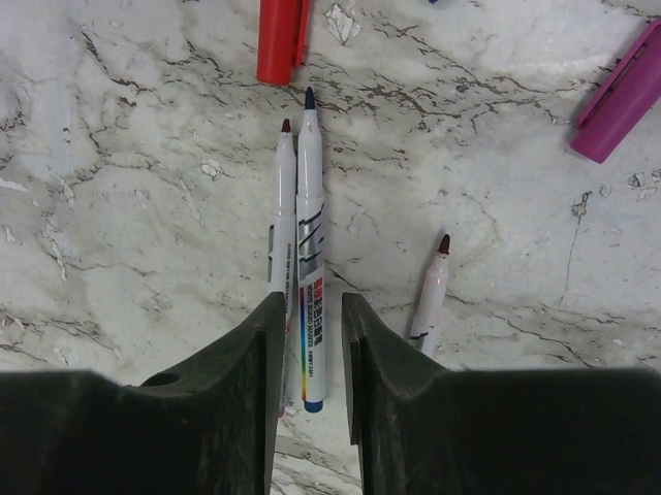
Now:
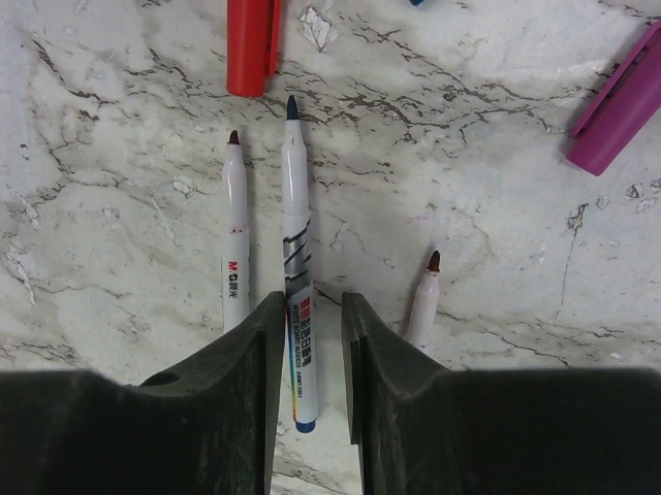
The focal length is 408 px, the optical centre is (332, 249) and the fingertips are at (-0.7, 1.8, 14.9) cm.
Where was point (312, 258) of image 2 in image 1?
[325, 241]
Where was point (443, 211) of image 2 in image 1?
[454, 197]
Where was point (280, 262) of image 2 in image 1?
[295, 244]
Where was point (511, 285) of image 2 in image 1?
[518, 269]
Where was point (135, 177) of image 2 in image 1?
[167, 160]
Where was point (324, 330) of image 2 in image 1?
[336, 311]
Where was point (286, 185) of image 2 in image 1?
[301, 169]
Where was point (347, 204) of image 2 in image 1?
[363, 189]
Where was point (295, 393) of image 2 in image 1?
[306, 373]
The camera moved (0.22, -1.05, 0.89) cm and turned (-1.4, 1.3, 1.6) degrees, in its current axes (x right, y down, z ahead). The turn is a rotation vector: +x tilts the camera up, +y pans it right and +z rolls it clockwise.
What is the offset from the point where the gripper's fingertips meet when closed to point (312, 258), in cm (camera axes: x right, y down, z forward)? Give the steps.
Same point in image 1: (325, 241)
Lens distortion: small
Corrected for the turn = (325, 241) rotated by (1.4, -1.3, -1.6) degrees = (315, 231)
Shift in y = 231 - 258 = -27 px
Pixels from centre = 231 - 249 = -18 px
Depth = (focal length × move down - pixels from centre × move ahead) / shift = (408 × (-1.05) - (-18) × 0.89) / (-27) = (-428.4 - (-16.02)) / (-27) = -412.38 / (-27) = 15.3 cm
Right of the camera = (x - centre x) × depth / focal length = (312 - 332) × 15.3 / 408 = -0.8 cm
Down from the camera = (y - centre y) × depth / focal length = (258 - 249) × 15.3 / 408 = 0.3 cm
Offset = (right, down, depth) - fingertips = (-0.8, 0.3, 15.3) - (-0.7, 1.8, 14.9) = (-0.1, -1.5, 0.4) cm
Between the fingers? maybe
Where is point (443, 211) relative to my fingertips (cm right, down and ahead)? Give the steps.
Same point in image 1: (454, 197)
Lens distortion: small
Corrected for the turn = (454, 197) rotated by (1.4, -1.3, -1.6) degrees = (443, 184)
Shift in y = 184 - 211 = -27 px
Pixels from centre = 184 - 249 = -65 px
Depth = (focal length × move down - pixels from centre × move ahead) / shift = (408 × (-1.05) - (-65) × 0.89) / (-27) = (-428.4 - (-57.85)) / (-27) = -370.55 / (-27) = 13.7 cm
Right of the camera = (x - centre x) × depth / focal length = (443 - 332) × 13.7 / 408 = 3.7 cm
Down from the camera = (y - centre y) × depth / focal length = (211 - 249) × 13.7 / 408 = -1.3 cm
Offset = (right, down, depth) - fingertips = (3.7, -1.3, 13.7) - (-0.7, 1.8, 14.9) = (4.4, -3.1, -1.2) cm
Between the fingers? no
